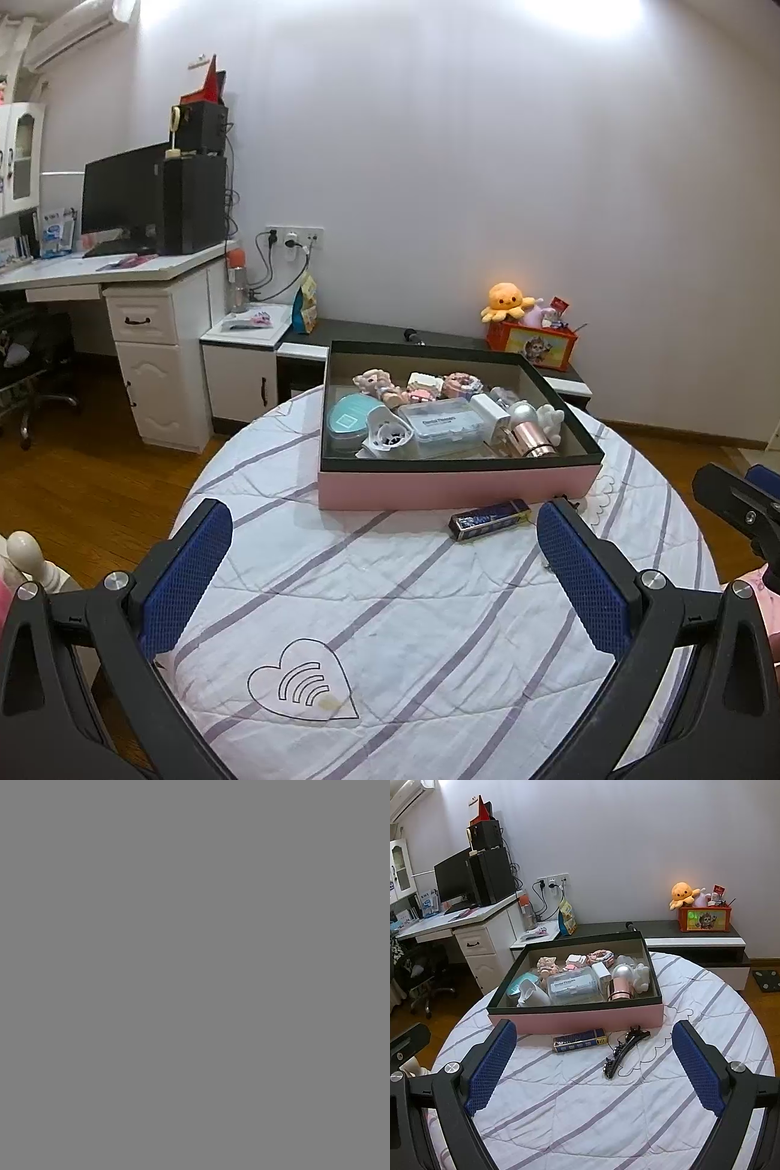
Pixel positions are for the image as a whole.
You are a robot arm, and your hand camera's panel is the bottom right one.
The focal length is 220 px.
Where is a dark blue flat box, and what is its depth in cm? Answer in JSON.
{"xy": [580, 1039], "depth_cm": 30.7}
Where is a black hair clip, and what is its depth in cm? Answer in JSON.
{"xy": [625, 1049], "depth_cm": 28.6}
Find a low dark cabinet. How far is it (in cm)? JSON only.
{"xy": [696, 940], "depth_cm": 113.6}
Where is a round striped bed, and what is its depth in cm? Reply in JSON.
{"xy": [597, 1093], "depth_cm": 24.0}
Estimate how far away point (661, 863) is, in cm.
126.0
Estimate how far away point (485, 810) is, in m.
1.077
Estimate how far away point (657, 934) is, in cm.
126.6
